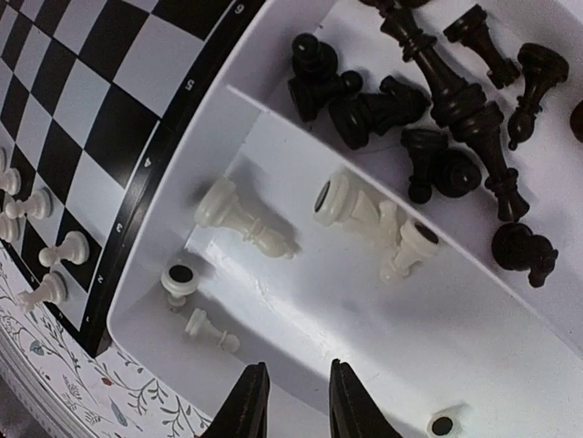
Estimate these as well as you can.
1. From where this photo was taken, how far away is the spot at pixel x=234, y=370?
12.5 centimeters
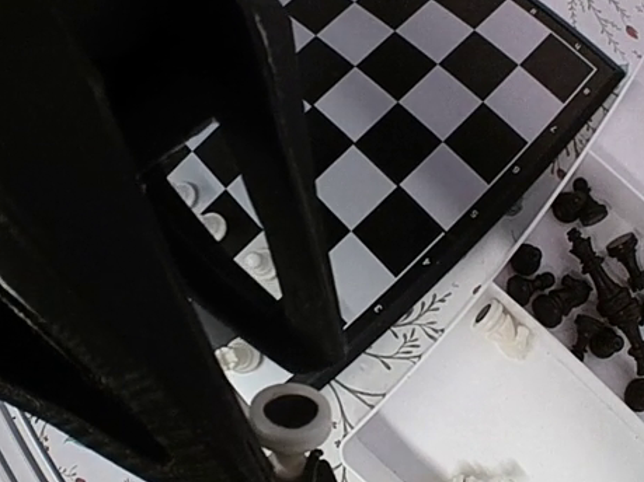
2. From where this photo was taken, how far away is the spot at pixel x=240, y=356?
22.6 centimeters
